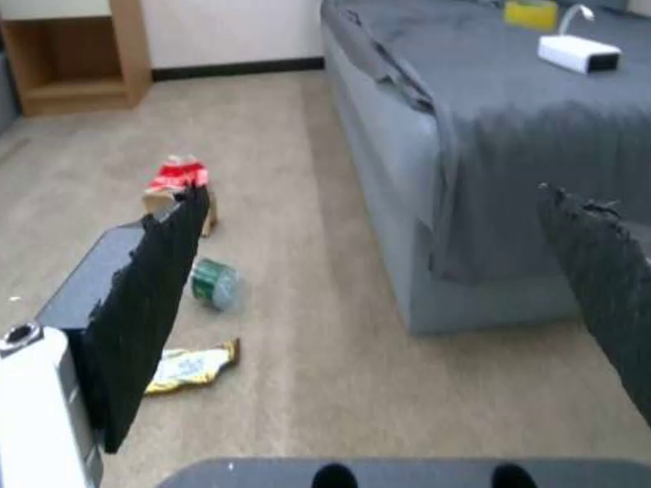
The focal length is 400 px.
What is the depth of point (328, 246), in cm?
90.1
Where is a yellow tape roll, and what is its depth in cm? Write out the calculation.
Position in the image: (530, 12)
Endpoints: (504, 8), (557, 17)
Span in pixels = sqrt((557 - 504)**2 + (17 - 8)**2) = 54 px
Actual span ~ 12.3 cm
Distance from the camera = focal length * actual span / span in pixels = 400 * 12.3 / 54 = 91.1 cm
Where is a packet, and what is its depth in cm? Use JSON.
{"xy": [179, 171], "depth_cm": 108.3}
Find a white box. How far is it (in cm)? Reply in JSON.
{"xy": [578, 52], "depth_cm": 66.2}
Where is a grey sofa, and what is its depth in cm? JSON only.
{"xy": [471, 150], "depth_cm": 50.5}
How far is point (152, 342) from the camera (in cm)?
8.0
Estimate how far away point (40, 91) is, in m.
1.559
